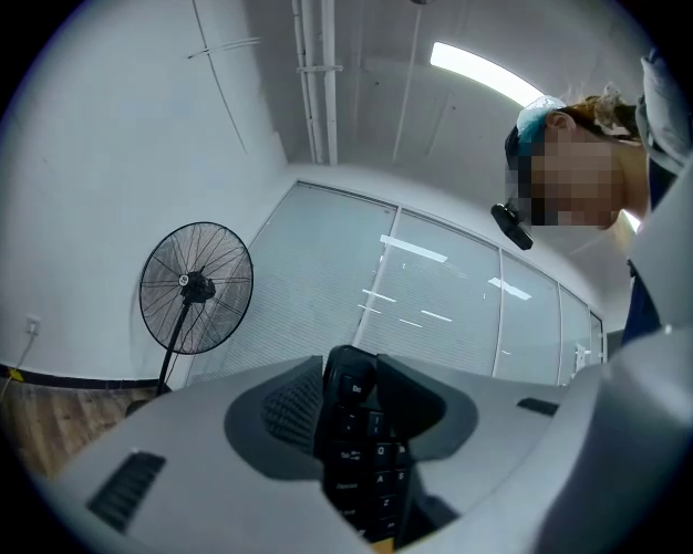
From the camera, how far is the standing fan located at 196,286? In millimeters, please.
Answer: About 757 millimeters.
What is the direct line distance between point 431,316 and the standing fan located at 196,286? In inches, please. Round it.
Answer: About 58 inches.
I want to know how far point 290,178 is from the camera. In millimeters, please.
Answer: About 1555 millimeters.
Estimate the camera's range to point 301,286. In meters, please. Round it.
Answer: About 1.15 meters.
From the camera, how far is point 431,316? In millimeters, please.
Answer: About 1066 millimeters.
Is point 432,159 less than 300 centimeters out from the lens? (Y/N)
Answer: Y.
